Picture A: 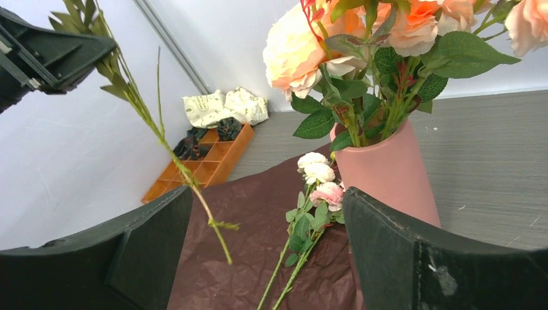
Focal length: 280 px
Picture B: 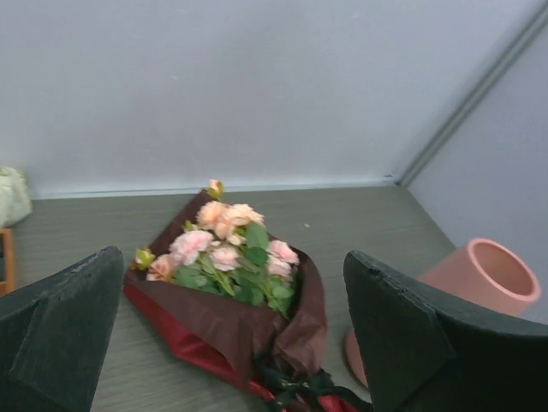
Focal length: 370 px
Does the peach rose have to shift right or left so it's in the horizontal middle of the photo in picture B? Right.
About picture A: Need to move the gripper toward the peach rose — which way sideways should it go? Right.
